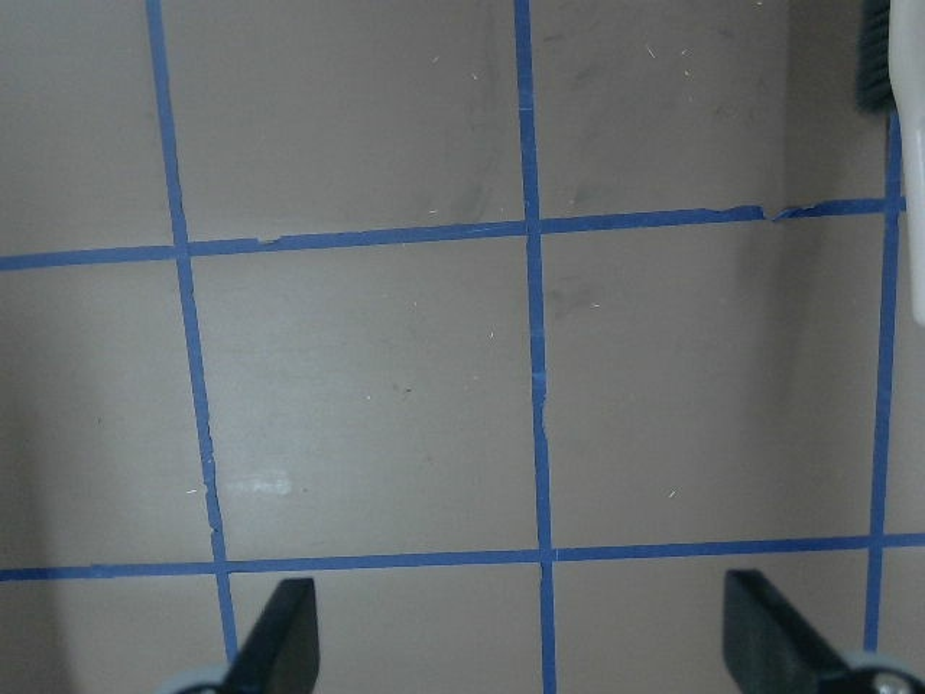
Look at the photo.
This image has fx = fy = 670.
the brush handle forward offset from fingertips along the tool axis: 25 centimeters
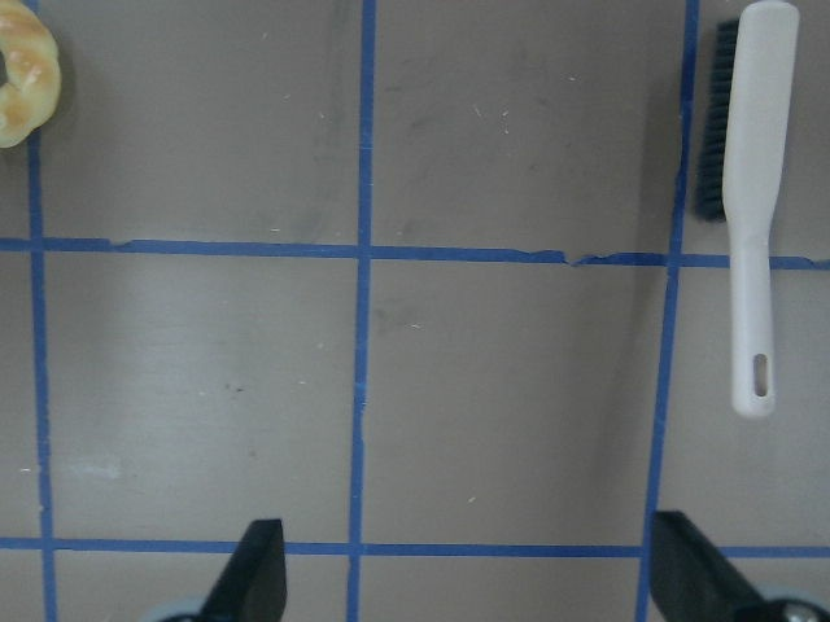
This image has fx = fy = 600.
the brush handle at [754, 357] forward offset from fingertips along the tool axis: 24 centimeters
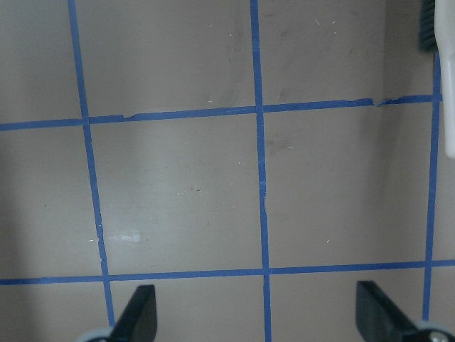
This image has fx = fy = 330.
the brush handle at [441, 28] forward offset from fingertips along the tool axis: 25 centimeters
